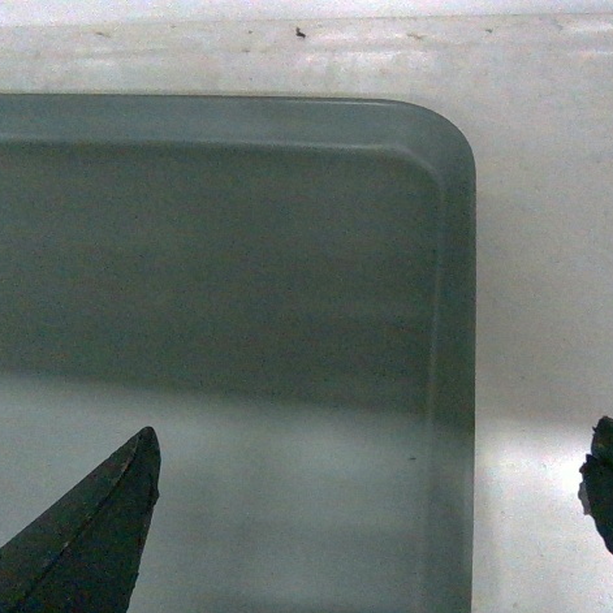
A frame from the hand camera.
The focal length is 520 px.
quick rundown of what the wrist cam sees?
A dark grey-green tray with a raised rim sits on a pale, scuffed surface, and it runs out of frame on the left and bottom. It looks empty apart from a tiny dark speck, and a shadow covers its upper part. Dark gripper fingers poke in at the lower left and right edges.
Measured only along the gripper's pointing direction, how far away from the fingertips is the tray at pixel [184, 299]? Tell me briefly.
Roughly 0.072 meters ahead of the tips.
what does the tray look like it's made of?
Smooth plastic, by the look of it
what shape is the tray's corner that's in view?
Rounded
